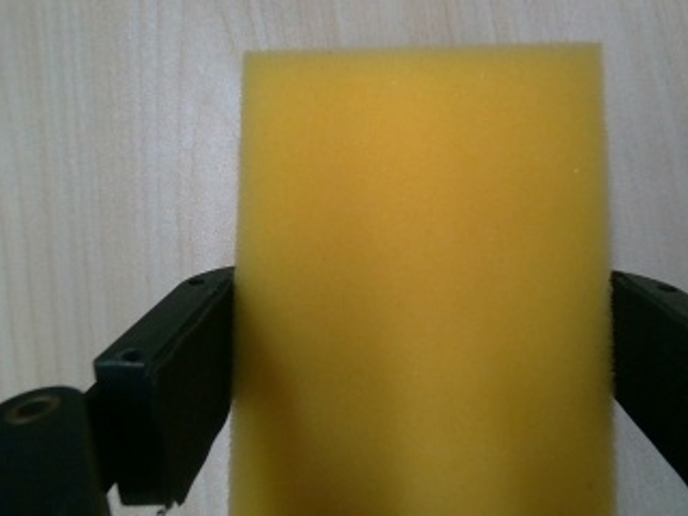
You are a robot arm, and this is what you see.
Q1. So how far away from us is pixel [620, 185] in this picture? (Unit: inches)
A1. 4.4

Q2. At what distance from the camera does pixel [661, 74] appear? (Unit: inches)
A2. 4.4

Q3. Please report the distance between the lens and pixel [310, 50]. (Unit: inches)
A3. 5.0

